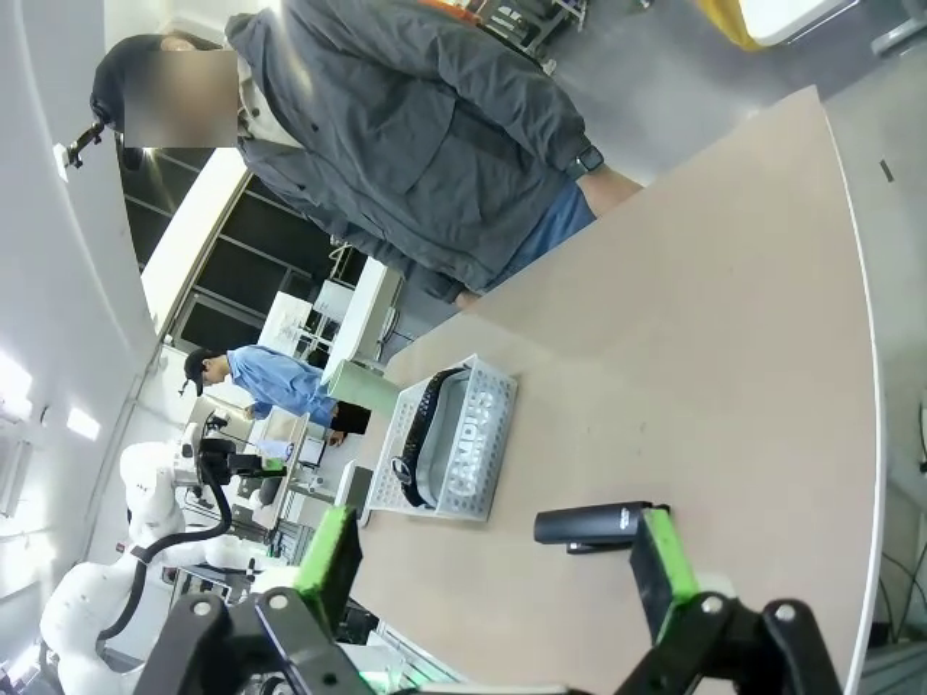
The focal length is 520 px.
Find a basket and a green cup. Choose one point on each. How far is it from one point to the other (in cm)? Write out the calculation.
Basket: pixel (474, 452), depth ≈ 64.4 cm
Green cup: pixel (355, 384), depth ≈ 106.1 cm
Gap across the image ≈ 24.4 cm
Depth gap = 106.1 - 64.4 = 41.7 cm
Total distance = √(gap across the image² + depth gap²) = √(24.4² + 41.7²) = 48.3 cm
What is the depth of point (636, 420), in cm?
46.5
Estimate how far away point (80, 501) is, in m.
3.860
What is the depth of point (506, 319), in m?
0.814
